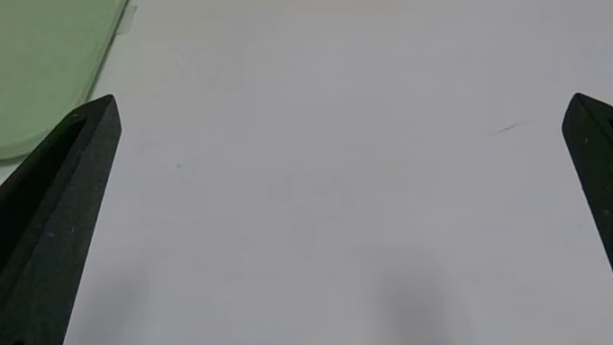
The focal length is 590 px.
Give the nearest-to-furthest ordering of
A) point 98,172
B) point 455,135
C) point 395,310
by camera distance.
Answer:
point 98,172 < point 395,310 < point 455,135

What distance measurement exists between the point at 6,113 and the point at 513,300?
9.31 inches

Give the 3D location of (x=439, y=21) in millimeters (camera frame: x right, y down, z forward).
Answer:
(75, -85, 328)

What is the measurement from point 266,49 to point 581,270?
0.186 meters

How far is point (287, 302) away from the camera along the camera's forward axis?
0.654 feet

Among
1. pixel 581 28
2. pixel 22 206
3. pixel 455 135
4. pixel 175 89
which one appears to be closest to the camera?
pixel 22 206

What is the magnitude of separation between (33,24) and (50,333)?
293 mm

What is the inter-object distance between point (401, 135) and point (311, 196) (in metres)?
0.054

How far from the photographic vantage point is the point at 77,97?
0.278 m

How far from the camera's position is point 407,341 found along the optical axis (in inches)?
7.42

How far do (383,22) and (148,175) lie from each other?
164mm

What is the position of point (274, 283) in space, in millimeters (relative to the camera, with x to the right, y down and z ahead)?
(-11, 38, 205)

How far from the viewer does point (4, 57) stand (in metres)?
0.309

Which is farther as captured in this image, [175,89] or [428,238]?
[175,89]

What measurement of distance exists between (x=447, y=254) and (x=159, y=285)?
102 mm

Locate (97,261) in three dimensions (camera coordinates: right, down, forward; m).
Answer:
(-0.076, 0.032, 0.213)

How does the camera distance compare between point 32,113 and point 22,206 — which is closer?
point 22,206

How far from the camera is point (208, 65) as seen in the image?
0.991ft

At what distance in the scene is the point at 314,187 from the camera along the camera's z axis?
0.237 meters

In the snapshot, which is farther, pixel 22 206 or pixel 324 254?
pixel 324 254

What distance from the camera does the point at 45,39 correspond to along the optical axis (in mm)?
322

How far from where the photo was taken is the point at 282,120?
0.269 m

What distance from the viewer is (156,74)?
0.977ft
